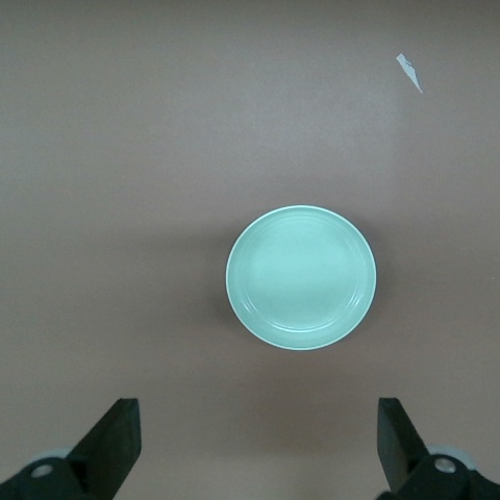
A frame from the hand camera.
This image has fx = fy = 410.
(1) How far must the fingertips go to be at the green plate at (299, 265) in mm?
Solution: 388mm
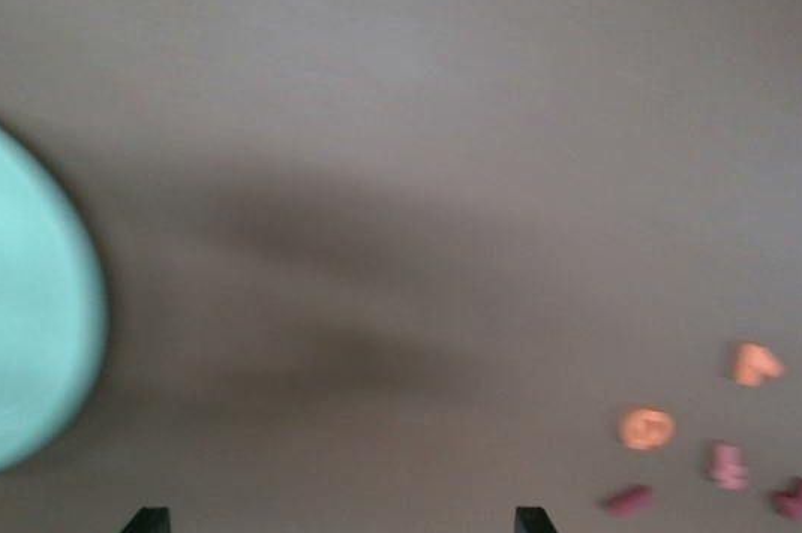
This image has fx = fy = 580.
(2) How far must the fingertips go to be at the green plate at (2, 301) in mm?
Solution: 218mm
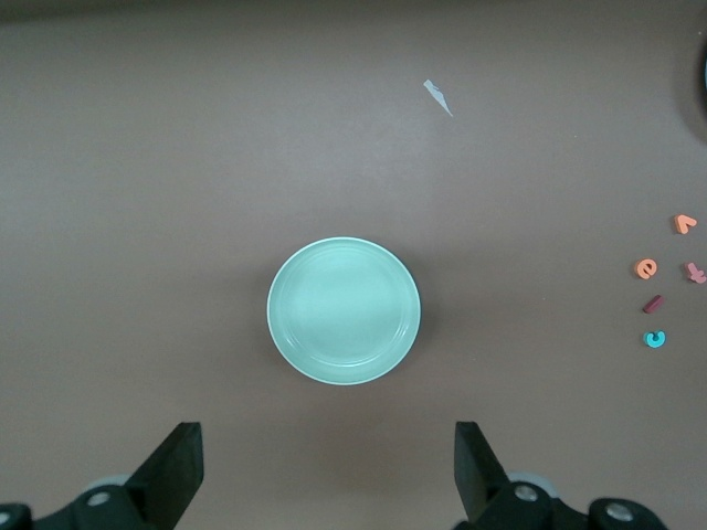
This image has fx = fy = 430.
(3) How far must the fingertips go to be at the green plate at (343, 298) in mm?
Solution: 407mm
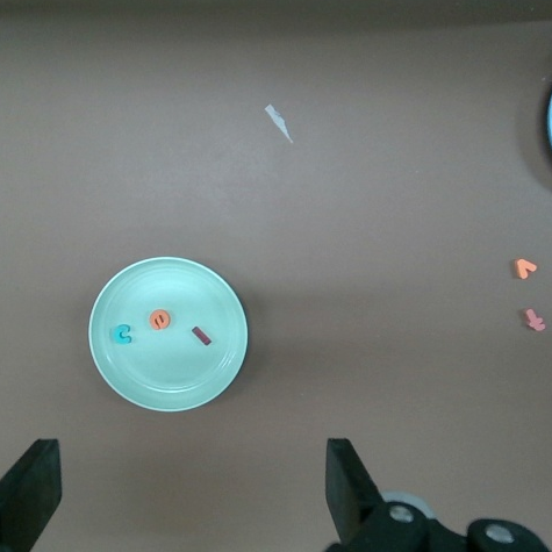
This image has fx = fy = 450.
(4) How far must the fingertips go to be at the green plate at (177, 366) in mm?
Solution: 428mm
